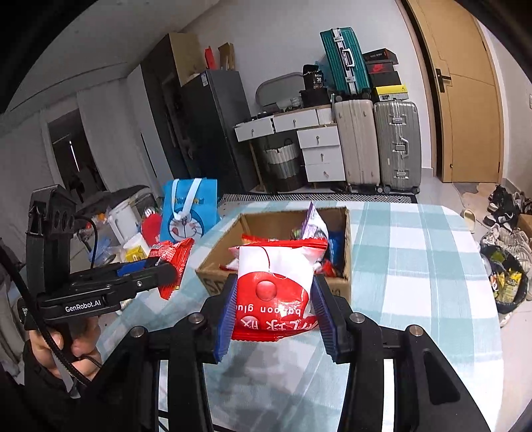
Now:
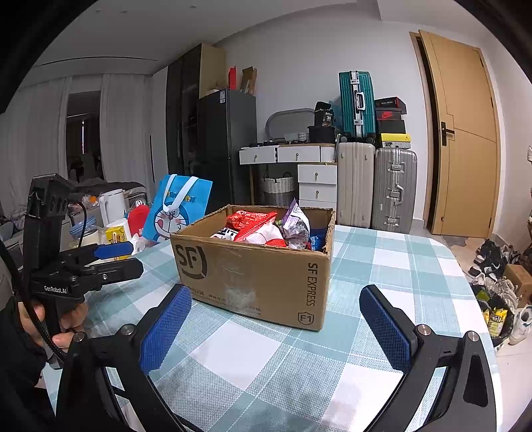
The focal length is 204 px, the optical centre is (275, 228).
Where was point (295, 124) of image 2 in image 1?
[285, 90]
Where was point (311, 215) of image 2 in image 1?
[326, 216]
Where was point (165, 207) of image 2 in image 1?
[176, 214]
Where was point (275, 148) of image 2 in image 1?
[270, 119]
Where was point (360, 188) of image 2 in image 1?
[364, 145]
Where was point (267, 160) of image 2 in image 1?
[265, 132]
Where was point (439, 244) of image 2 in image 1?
[452, 211]
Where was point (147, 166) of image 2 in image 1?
[145, 164]
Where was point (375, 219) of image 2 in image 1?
[384, 173]
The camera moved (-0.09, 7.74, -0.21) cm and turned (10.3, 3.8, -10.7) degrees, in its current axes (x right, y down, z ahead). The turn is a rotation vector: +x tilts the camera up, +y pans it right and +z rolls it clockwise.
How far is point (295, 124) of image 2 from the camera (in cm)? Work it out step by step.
Same point in image 1: (285, 90)
Lens distortion: too large to triangulate
Depth by eye: about 241.1 cm
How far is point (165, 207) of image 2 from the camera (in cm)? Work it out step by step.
Same point in image 1: (176, 214)
Lens distortion: too large to triangulate
Depth by eye: about 66.6 cm
